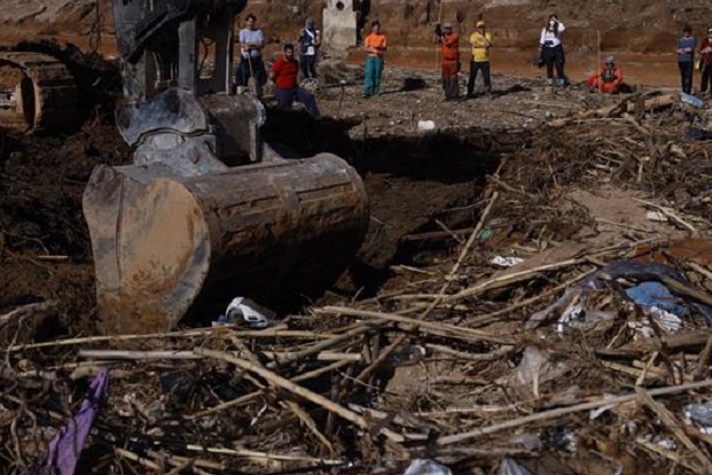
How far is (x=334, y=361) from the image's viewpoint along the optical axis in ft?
16.1

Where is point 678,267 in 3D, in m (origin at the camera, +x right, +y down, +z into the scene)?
(1.90, 0.18, 6.15)

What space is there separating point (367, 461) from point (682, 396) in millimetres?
1399

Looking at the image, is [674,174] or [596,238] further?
[674,174]

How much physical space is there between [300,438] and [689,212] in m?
4.75

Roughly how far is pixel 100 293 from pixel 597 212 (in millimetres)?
4159

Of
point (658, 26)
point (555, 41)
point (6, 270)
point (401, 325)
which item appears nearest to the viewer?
point (401, 325)

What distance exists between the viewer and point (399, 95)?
17229mm

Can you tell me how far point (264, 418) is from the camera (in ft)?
15.0

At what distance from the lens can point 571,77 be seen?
856 inches

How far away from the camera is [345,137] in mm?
11442

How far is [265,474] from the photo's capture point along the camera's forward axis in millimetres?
4112

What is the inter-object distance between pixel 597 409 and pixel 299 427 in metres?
1.26

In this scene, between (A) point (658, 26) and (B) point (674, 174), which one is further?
(A) point (658, 26)

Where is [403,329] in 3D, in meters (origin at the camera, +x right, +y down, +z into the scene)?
(0.23, 0.46, 5.18)

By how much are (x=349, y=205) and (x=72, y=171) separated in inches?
135

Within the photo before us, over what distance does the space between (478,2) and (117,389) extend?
22.9 metres

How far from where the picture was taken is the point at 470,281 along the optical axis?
258 inches

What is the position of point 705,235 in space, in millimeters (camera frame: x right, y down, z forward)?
(2457, -12, 7328)

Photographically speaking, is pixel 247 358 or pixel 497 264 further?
pixel 497 264

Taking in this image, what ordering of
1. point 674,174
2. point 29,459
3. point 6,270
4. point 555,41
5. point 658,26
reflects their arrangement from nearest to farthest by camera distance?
point 29,459 < point 6,270 < point 674,174 < point 555,41 < point 658,26

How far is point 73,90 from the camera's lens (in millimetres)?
10394

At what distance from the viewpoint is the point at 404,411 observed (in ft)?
14.9
